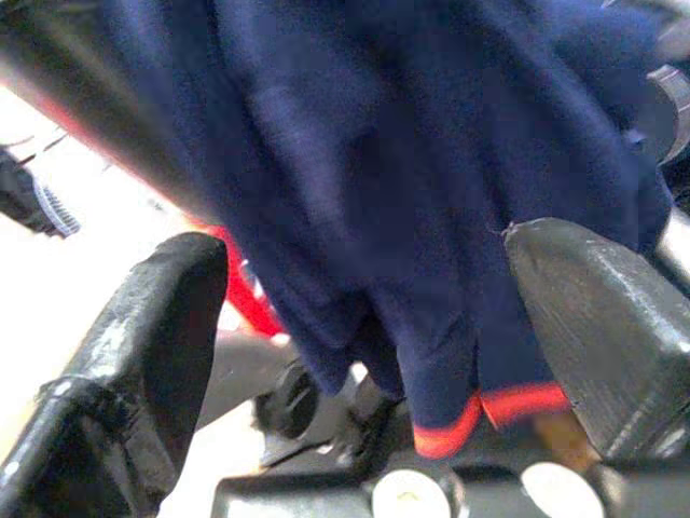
Along the camera's viewing axis, the surface at column 167, row 243 is eight centimetres out.
The depth at the surface at column 205, row 319 is eight centimetres.
The surface at column 161, row 267 is at a depth of seven centimetres.
In camera coordinates, the surface at column 288, row 323 has a depth of nineteen centimetres.
The distance between the lens and the surface at column 557, row 257 is eight centimetres.
The surface at column 640, row 450 sits seven centimetres from the camera.
The z-distance from the camera to the surface at column 63, row 409 is five centimetres.
